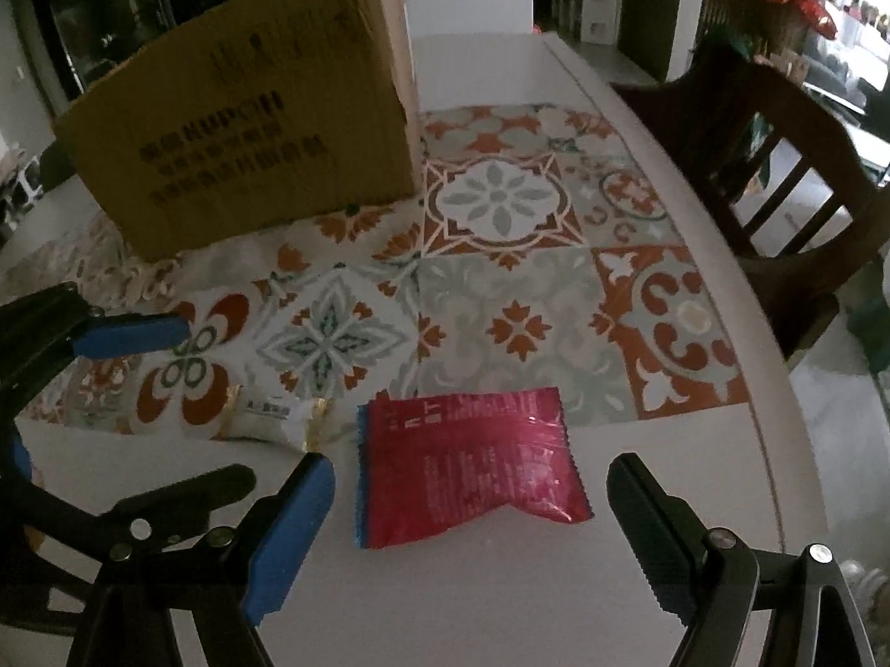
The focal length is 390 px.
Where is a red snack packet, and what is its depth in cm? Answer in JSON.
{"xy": [469, 468], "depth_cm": 12.4}
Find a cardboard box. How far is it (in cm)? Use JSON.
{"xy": [256, 130], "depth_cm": 16.6}
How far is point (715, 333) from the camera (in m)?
0.170
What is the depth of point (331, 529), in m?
0.135
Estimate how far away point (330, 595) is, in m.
0.121
